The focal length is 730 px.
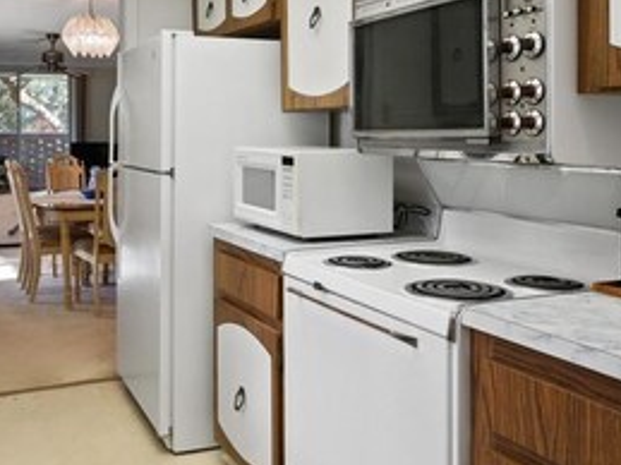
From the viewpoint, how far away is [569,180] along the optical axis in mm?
2124

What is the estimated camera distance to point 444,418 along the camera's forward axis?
1.67m

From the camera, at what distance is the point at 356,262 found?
86.0 inches

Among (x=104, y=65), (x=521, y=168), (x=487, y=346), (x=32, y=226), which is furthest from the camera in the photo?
(x=104, y=65)

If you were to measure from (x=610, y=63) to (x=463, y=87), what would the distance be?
0.35 meters

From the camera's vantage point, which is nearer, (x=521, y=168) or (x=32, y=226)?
(x=521, y=168)

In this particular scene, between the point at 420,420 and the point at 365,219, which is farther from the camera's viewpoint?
the point at 365,219

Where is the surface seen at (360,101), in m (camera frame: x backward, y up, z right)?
(-2.34, 0.42, 0.15)

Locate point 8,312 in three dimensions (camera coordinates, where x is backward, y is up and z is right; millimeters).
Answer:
(-4767, -540, -2040)

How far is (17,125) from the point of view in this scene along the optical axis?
1024cm

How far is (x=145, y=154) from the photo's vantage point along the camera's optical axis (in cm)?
295

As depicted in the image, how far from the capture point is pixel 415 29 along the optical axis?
6.75 ft

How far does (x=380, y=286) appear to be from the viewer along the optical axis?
1884mm

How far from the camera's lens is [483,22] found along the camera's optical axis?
1805 millimetres

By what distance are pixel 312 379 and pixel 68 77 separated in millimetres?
9397

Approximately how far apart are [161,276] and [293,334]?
32.7 inches

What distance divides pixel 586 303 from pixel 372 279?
504 millimetres

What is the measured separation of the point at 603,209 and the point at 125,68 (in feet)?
6.64

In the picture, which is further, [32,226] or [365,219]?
[32,226]

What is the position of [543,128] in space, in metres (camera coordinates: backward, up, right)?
(-1.72, 0.24, 0.52)

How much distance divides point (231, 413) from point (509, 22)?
169cm

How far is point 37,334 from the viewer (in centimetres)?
432

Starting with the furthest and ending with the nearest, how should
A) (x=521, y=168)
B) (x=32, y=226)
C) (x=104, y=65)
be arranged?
1. (x=104, y=65)
2. (x=32, y=226)
3. (x=521, y=168)
